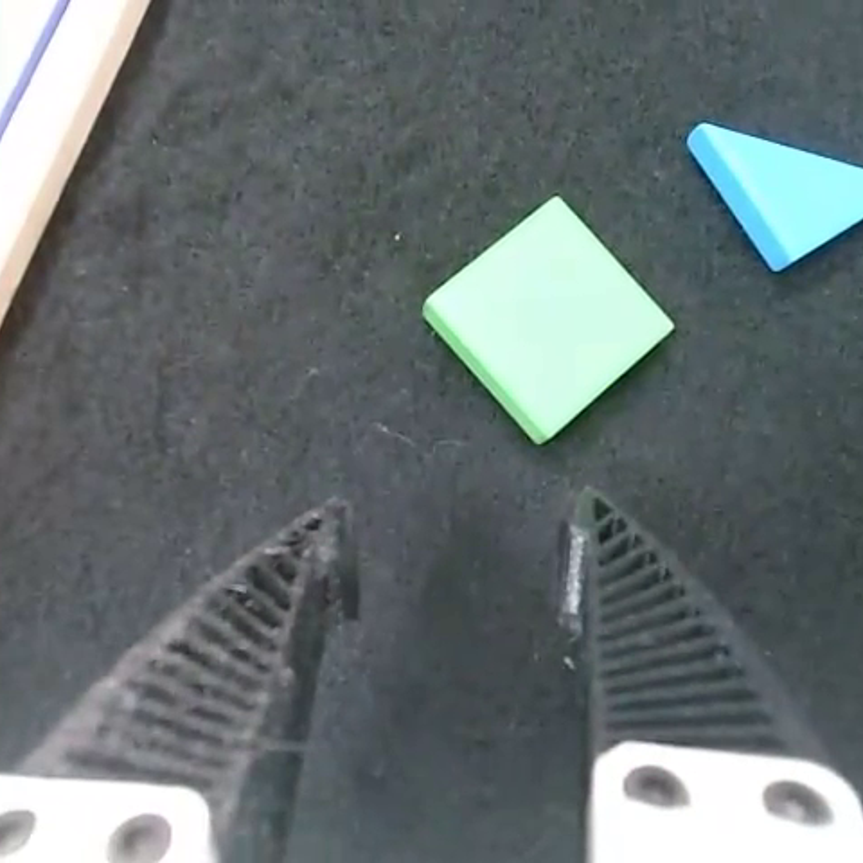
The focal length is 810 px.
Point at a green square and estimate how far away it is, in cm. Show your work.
Location: (547, 319)
Edges: (486, 250), (607, 387)
Span in the image = sqrt((607 - 486)^2 + (387 - 250)^2) = 183 px
Actual span ≈ 3.5 cm
Depth = focal length * actual span / span in the image = 810 * 3.5 / 183 = 15.5 cm
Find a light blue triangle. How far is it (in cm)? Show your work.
Location: (793, 178)
Edges: (768, 267), (802, 152)
Span in the image = sqrt((802 - 768)^2 + (267 - 152)^2) = 120 px
Actual span ≈ 2.5 cm
Depth = focal length * actual span / span in the image = 810 * 2.5 / 120 = 16.9 cm
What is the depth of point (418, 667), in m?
0.15
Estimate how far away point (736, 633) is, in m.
0.10
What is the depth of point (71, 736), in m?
0.08
